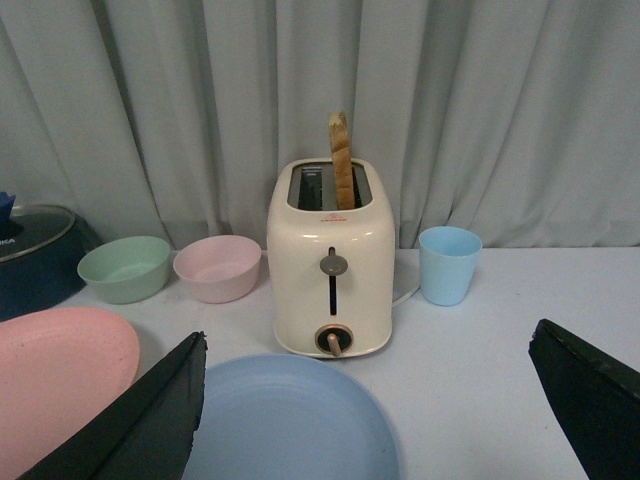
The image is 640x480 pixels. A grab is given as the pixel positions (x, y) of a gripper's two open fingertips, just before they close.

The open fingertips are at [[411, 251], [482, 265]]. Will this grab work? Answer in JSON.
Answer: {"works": true}

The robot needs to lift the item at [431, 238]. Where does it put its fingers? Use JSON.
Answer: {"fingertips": [[410, 252], [482, 265]]}

